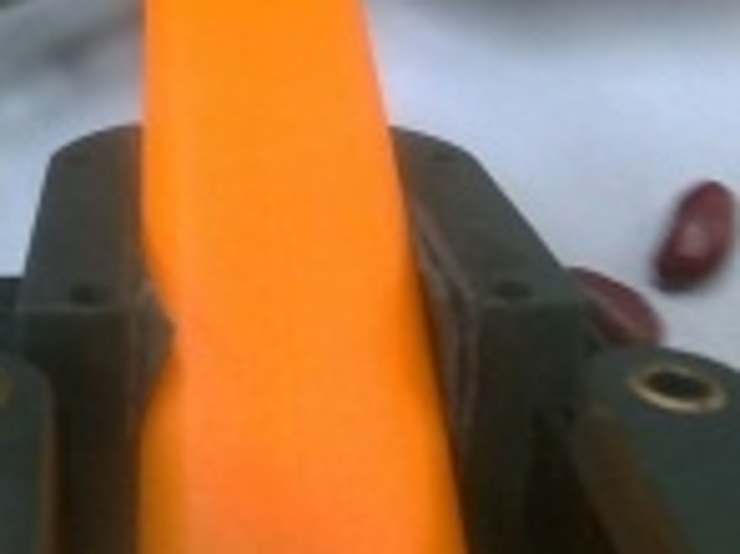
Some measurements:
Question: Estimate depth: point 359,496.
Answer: 73 mm

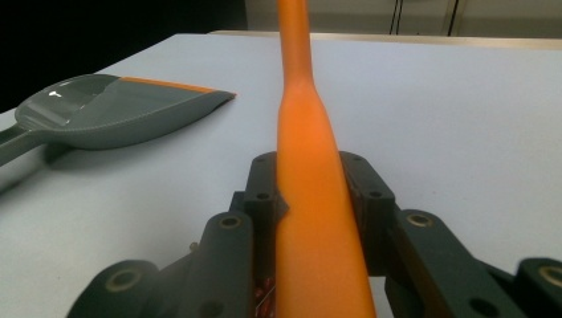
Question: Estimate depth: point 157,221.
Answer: 176 mm

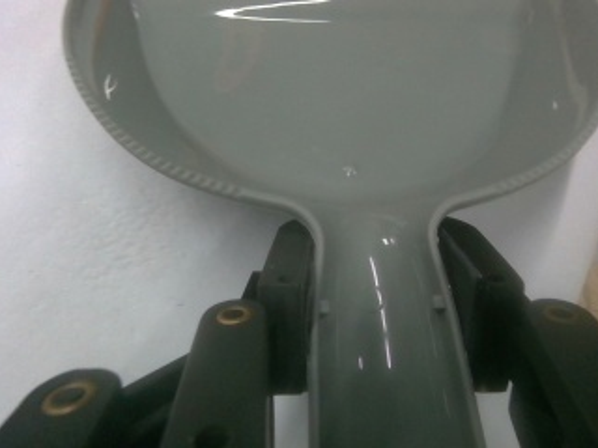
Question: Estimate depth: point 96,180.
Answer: 163 mm

